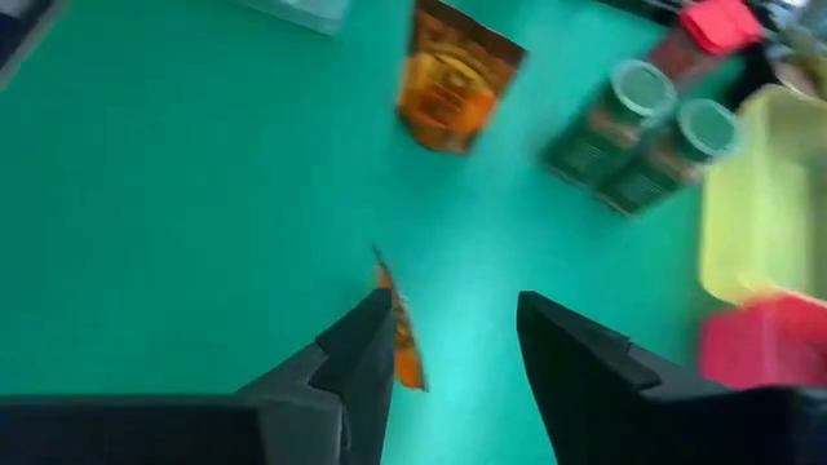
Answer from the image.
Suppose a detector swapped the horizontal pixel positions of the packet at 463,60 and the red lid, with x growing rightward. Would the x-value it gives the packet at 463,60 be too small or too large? too large
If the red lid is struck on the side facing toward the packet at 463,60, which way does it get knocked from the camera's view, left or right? right
